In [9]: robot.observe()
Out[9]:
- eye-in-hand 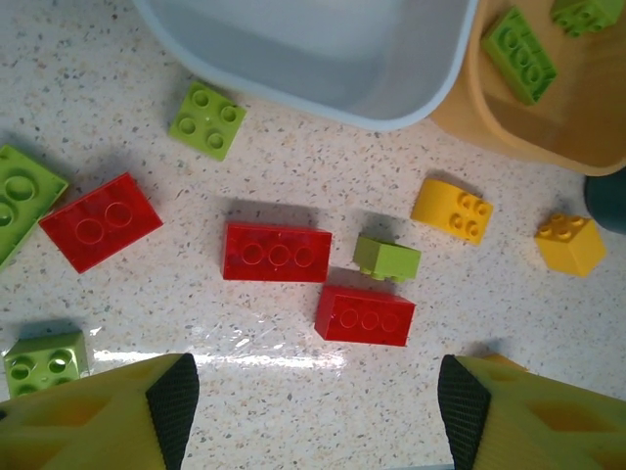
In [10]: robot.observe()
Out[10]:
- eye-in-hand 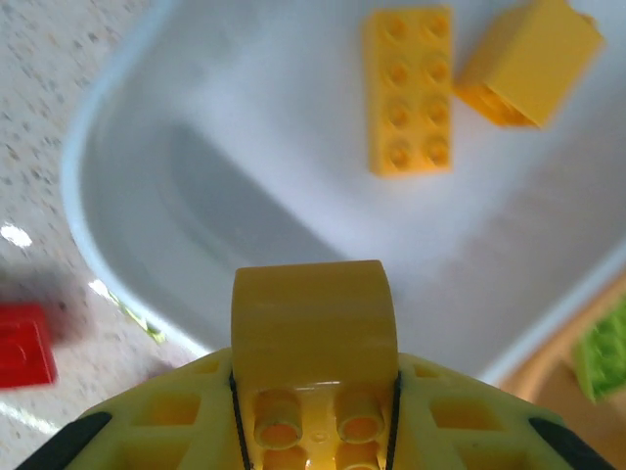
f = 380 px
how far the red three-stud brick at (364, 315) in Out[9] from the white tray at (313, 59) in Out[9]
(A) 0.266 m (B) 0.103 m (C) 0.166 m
C
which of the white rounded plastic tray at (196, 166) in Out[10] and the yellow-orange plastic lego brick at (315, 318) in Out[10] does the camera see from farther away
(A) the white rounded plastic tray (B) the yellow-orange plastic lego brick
A
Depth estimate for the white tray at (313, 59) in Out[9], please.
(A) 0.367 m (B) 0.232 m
B
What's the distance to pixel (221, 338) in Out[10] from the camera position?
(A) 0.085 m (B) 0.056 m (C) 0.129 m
C
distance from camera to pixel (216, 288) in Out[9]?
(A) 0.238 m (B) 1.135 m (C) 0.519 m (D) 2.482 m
A
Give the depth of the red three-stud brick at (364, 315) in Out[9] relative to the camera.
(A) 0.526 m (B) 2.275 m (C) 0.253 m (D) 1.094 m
C
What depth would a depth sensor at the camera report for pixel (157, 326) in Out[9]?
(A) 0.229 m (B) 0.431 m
A
